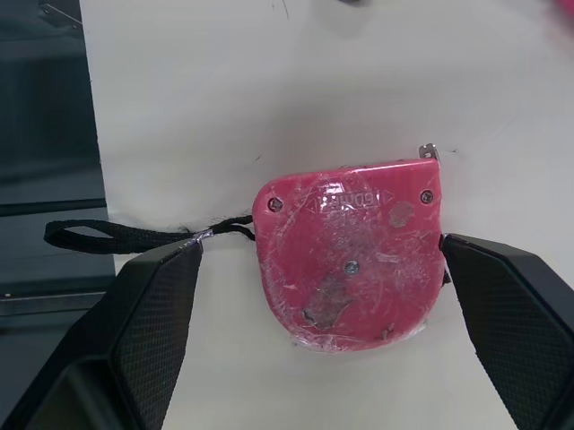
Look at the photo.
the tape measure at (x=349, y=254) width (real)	53 millimeters
